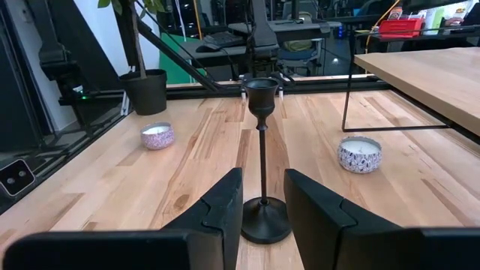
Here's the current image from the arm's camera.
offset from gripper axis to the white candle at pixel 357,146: right by 16.1 cm, down by 9.1 cm
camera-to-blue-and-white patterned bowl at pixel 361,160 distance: 34.6 cm
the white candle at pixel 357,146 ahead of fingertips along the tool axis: 24.8 cm
